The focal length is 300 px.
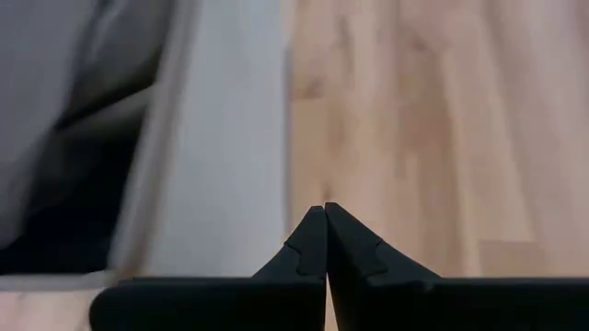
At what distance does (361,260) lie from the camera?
0.067m

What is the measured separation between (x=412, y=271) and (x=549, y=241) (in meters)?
0.281

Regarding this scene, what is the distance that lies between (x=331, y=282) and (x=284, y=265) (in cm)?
3.4

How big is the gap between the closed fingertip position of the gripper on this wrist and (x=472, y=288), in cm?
7.5

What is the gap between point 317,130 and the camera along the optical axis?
33.2 cm

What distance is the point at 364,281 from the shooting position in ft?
0.207

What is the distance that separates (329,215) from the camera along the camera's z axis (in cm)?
9.4

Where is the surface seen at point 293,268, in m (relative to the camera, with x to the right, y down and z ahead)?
(-0.001, 0.021, 0.061)

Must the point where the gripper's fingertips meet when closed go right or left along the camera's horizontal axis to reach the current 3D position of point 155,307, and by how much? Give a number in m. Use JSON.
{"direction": "left", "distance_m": 0.027}

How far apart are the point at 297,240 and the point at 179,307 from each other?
42 mm

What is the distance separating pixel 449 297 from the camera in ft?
0.120

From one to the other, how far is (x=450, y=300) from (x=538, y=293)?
1.0cm

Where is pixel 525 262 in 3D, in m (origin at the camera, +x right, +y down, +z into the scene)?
(0.197, 0.081, 0.254)

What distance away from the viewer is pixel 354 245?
0.074 metres

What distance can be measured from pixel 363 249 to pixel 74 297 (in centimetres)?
34.2

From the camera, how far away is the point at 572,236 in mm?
256

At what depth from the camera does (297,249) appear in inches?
2.76

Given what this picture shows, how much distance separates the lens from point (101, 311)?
3.5cm

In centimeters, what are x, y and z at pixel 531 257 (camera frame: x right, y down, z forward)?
(20.3, 7.7, 25.5)

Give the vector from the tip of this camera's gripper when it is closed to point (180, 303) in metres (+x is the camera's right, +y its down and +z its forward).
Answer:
(-0.024, -0.003, -0.075)
